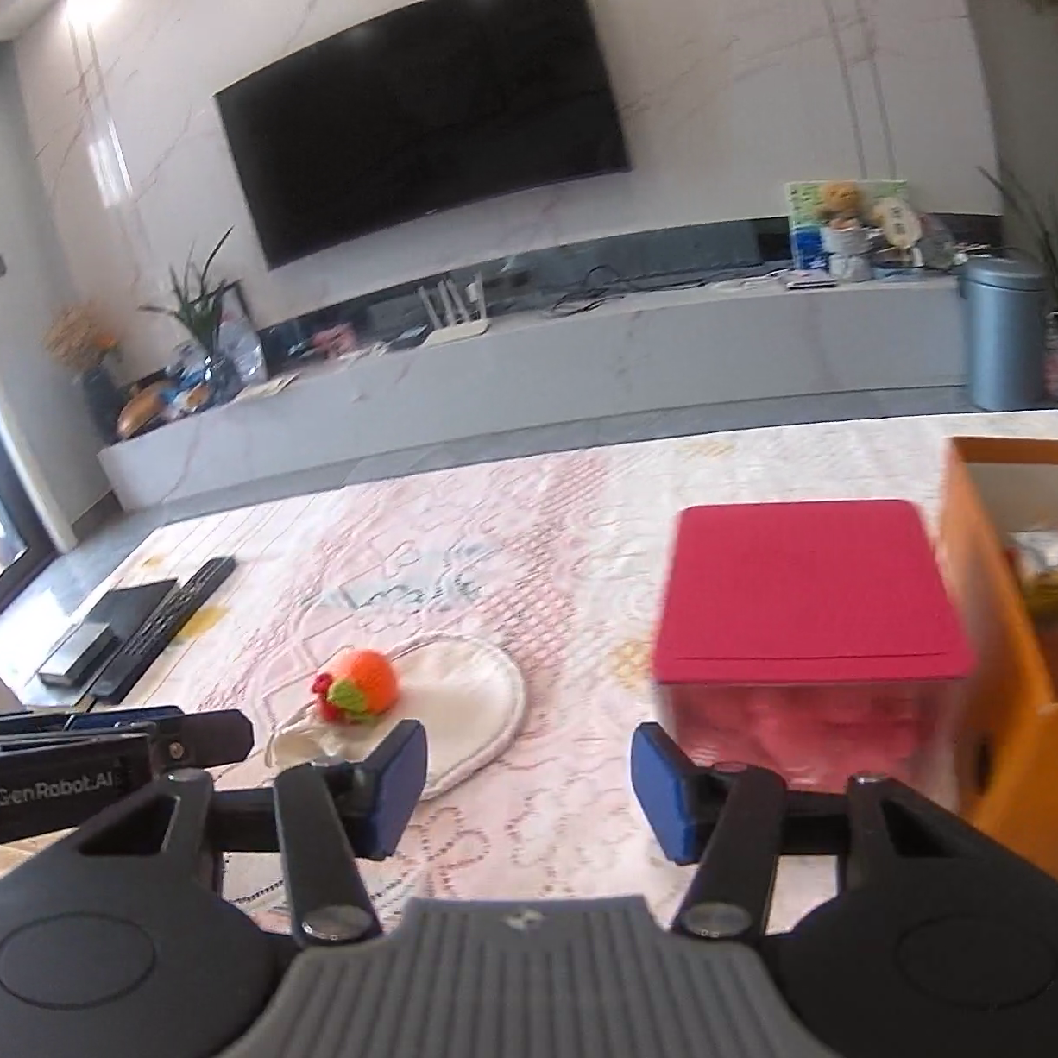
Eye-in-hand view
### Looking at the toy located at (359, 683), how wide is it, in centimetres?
Approx. 5.2 centimetres.

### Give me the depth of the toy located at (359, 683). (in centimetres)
Approx. 37.9 centimetres.

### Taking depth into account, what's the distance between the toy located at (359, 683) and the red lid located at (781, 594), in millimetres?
Approx. 253 millimetres.

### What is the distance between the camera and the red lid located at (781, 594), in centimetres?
Approx. 23.3 centimetres.

